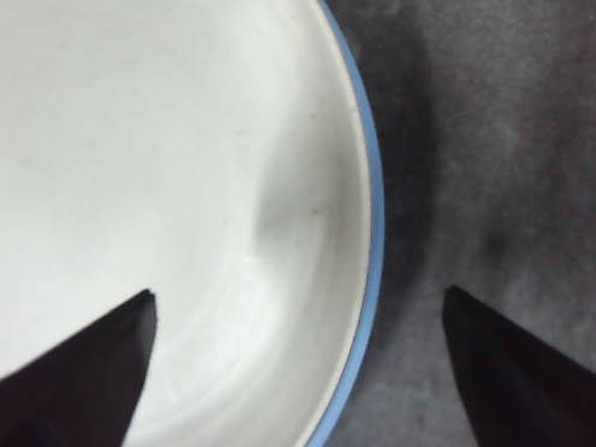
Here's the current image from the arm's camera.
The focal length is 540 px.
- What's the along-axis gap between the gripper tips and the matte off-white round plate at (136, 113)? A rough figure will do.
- Approximately 0.07m
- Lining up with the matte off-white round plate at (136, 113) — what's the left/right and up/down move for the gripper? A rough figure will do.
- 0.05m left; 0.03m up
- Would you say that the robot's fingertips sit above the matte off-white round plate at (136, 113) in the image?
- No
